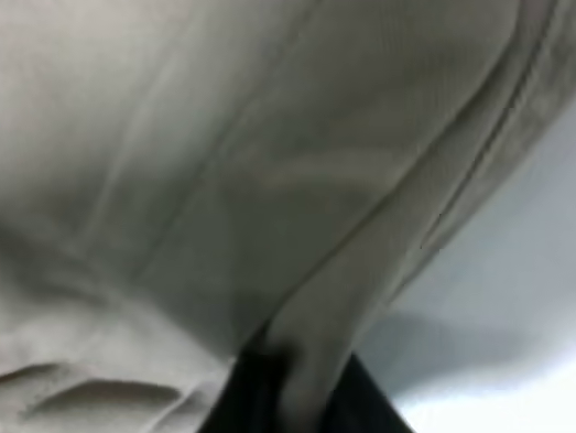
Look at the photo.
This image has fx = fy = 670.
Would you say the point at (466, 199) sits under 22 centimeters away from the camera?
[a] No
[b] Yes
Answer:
[b] Yes
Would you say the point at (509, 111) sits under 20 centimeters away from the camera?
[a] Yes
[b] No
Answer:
[a] Yes
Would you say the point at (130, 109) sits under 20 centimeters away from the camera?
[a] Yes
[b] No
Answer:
[a] Yes
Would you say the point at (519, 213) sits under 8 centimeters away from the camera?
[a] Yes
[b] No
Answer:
[b] No
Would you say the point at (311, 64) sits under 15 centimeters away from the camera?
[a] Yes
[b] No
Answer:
[a] Yes
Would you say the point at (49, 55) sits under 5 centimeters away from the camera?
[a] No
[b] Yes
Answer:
[a] No
